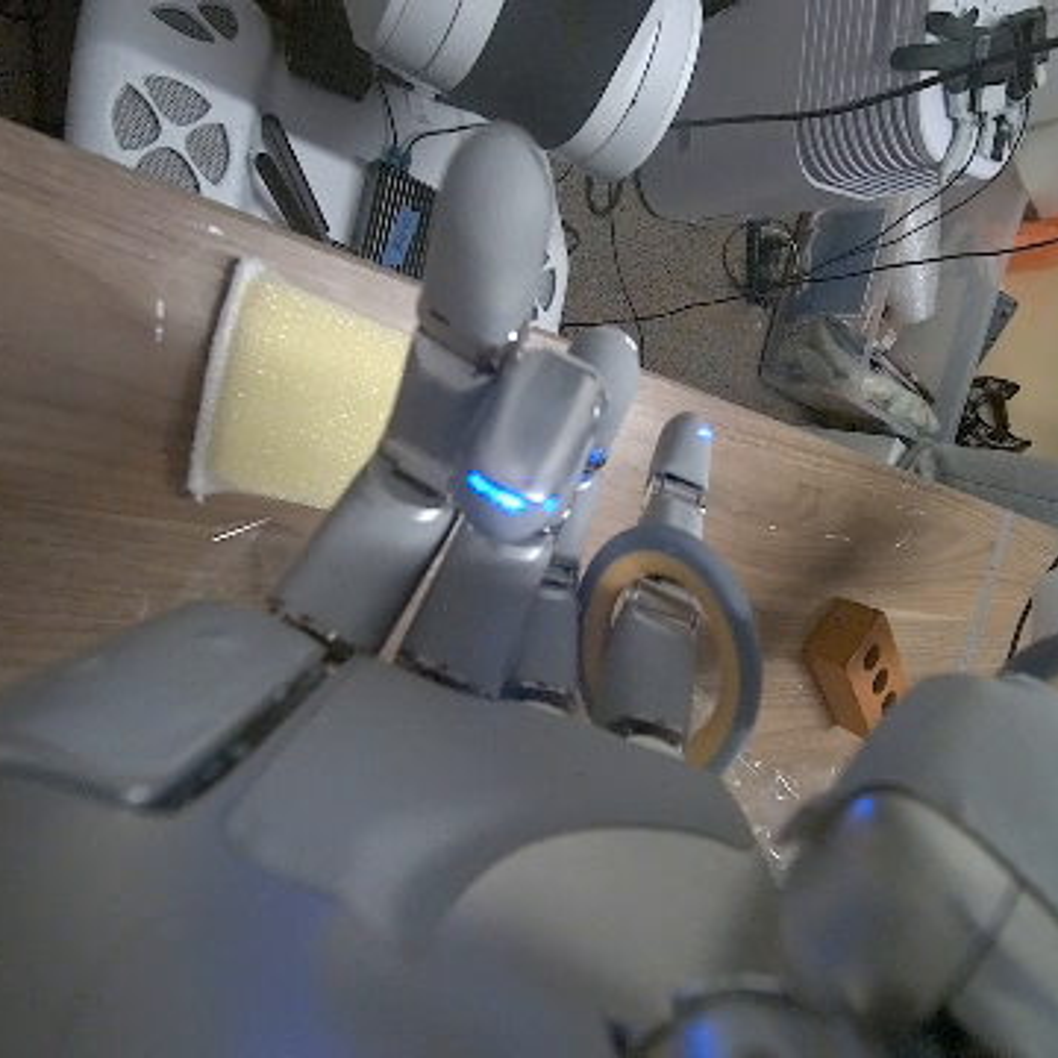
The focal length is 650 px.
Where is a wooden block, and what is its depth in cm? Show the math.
Pixel: (847, 650)
Edges: (819, 681), (894, 648)
Size in pixels = √((894 - 819)² + (681 - 648)²) = 82 px
Real size ≈ 6.3 cm
Distance = focal length × real size / size in pixels = 650 × 6.3 / 82 = 49.9 cm
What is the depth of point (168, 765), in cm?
5.9
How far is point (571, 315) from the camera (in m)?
1.262
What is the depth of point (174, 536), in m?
0.244
